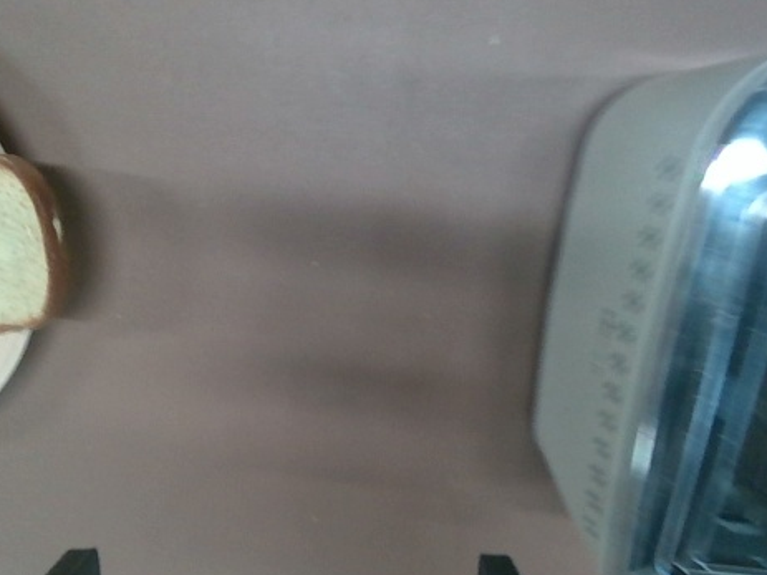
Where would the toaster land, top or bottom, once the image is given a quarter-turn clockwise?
Bottom.
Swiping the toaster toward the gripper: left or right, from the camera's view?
Left.
